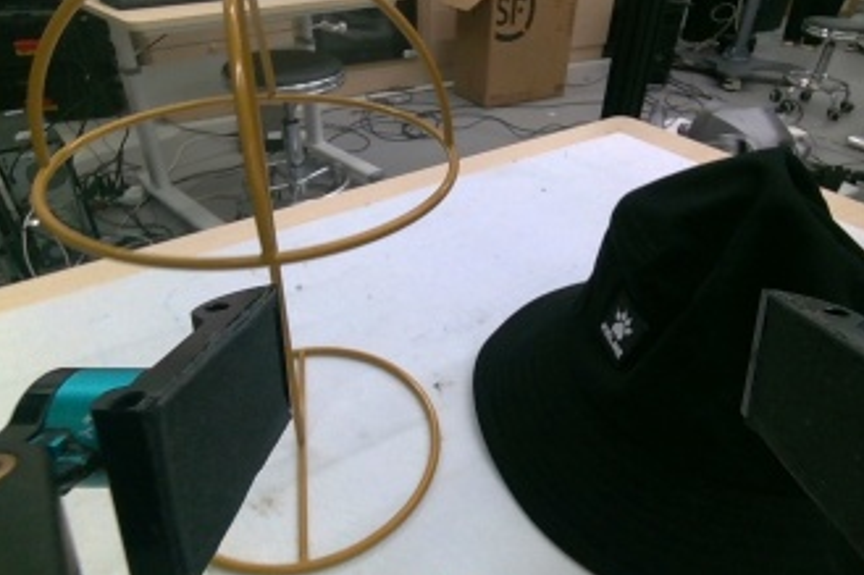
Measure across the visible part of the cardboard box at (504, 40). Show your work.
Actual size ≈ 55.5 cm
Edge pixels: (458, 40), (568, 40)
Size in pixels = 568 − 458 = 110 px
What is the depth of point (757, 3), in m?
3.300
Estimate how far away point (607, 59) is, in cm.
360.8
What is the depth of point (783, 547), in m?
0.267
